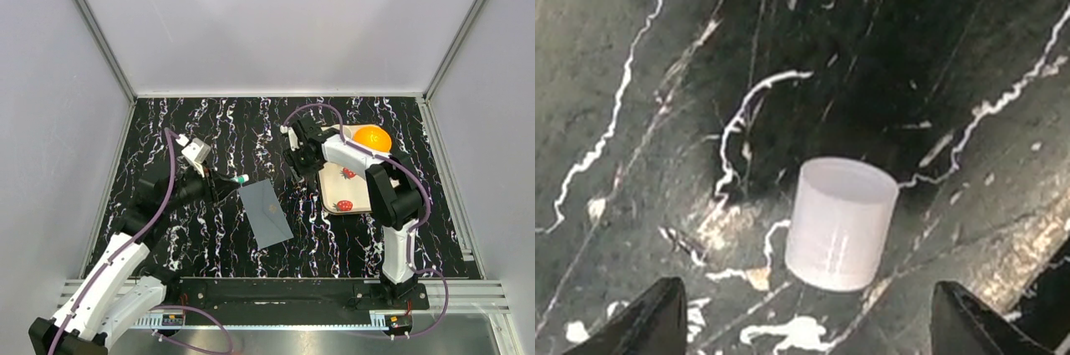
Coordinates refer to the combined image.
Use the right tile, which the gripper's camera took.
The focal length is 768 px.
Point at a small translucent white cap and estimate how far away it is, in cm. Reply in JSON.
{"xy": [840, 223], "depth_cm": 14.9}
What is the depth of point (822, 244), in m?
0.151
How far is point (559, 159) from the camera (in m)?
0.167
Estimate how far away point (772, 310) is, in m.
0.180
